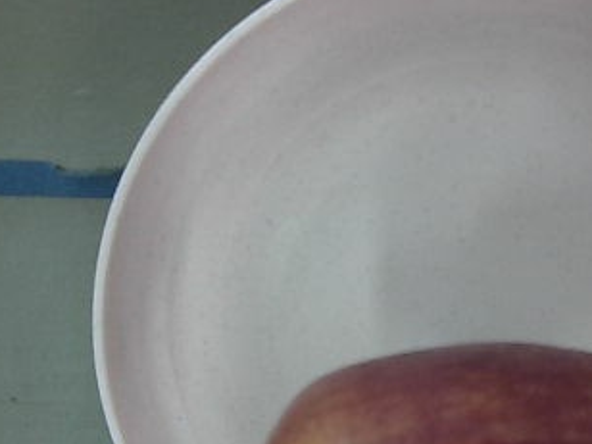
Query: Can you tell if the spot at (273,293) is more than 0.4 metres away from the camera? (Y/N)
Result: N
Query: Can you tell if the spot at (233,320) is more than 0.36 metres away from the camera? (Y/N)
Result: N
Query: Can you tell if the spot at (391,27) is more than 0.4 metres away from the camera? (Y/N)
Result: N
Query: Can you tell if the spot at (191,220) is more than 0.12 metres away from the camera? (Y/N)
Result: Y
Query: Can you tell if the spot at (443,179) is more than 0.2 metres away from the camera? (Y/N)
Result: Y
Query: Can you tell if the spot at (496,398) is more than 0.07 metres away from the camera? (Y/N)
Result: Y
